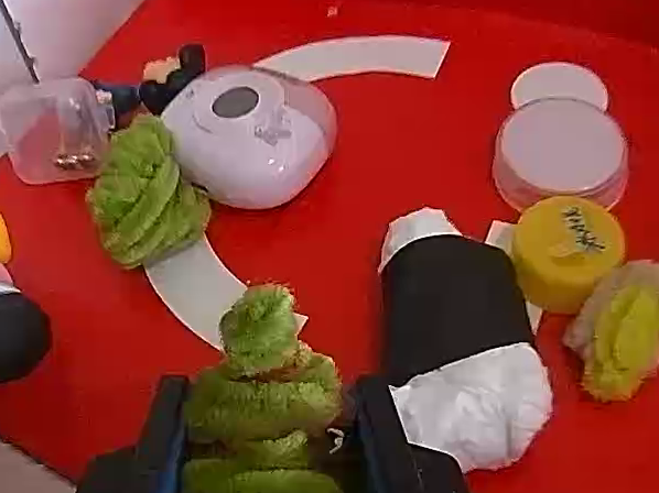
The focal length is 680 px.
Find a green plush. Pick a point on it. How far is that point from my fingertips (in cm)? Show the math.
Where the fingertips would meet: pixel (272, 410), depth ≈ 12.9 cm
Green plush: pixel (147, 209), depth ≈ 17.2 cm
Forward = object depth - fingertip depth = 17.2 - 12.9 = 4.3 cm
Right of the fingertips ≈ -3.2 cm
Down from the fingertips ≈ -4.0 cm
Distance = √(forward² + right² + down²) = √(4.3² + (-3.2)² + (-4.0)²) = 6.7 cm
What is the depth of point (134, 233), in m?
0.17
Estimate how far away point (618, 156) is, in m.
0.17
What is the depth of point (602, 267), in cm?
14.8
